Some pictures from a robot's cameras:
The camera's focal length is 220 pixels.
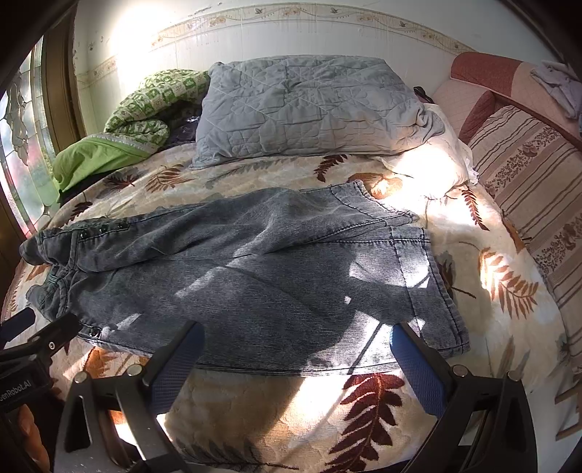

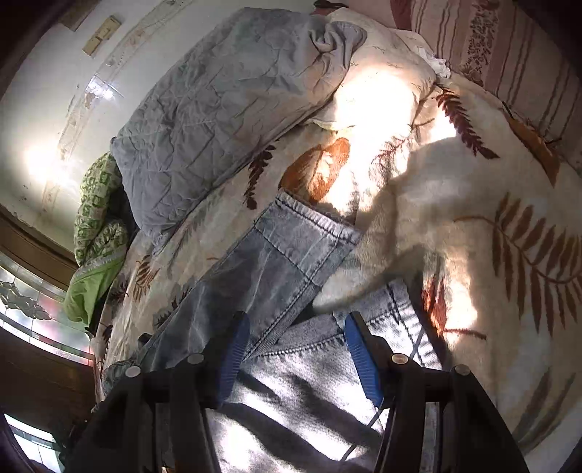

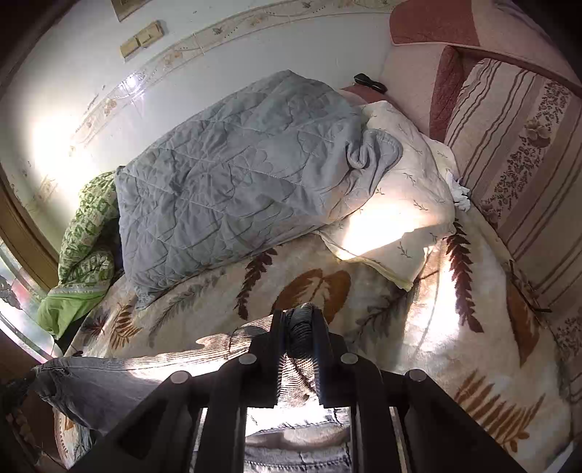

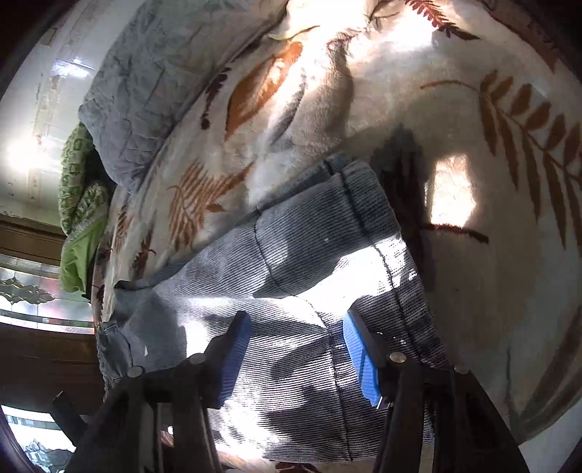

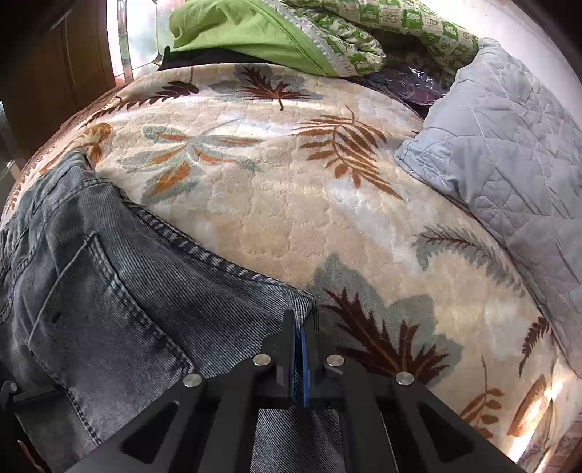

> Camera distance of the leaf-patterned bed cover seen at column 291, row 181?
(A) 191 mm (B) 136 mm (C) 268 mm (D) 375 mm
A
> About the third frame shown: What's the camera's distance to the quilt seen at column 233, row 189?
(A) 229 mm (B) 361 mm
B
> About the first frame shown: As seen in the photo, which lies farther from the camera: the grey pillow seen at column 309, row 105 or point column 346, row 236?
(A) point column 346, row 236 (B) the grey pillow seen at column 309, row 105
B
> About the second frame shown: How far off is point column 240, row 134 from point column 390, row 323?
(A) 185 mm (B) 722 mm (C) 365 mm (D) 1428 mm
C
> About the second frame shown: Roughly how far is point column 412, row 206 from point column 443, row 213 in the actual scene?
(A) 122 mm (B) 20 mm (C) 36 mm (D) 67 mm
C
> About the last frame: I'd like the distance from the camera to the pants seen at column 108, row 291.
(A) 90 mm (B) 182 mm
A
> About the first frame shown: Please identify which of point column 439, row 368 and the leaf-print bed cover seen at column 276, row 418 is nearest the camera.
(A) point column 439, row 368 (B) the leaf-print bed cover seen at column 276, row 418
A
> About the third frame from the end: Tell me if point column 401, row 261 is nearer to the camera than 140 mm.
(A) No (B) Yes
A
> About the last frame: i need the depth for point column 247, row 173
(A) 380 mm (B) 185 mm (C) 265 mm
B
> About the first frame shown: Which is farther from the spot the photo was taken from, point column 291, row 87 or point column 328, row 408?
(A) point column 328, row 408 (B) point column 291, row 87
B
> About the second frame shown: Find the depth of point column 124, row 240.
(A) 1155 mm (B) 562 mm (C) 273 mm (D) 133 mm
B
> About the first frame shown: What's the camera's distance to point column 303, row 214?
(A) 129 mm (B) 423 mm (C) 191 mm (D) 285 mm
D
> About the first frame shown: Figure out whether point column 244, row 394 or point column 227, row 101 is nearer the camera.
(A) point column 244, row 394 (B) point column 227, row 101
A
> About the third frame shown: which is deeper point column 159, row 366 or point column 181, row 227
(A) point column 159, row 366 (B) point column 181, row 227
B
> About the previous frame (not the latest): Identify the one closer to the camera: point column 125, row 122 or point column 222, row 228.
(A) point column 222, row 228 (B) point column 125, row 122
A
